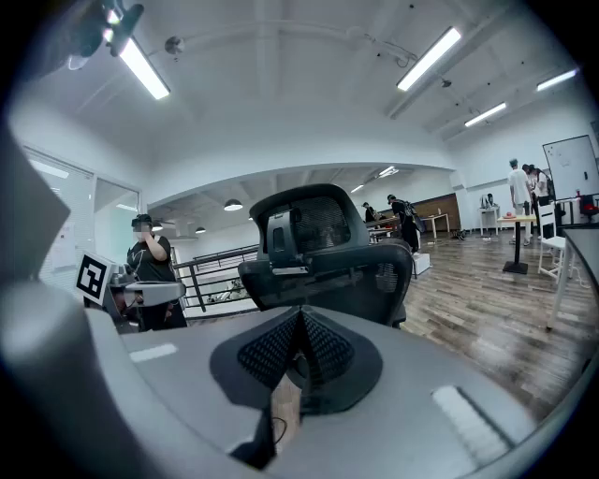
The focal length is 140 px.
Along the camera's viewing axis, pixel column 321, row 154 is 2.27 m out.
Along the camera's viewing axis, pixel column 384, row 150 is 2.50 m out.
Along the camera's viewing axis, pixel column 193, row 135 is 1.85 m out.
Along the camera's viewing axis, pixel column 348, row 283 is 0.33 m out.
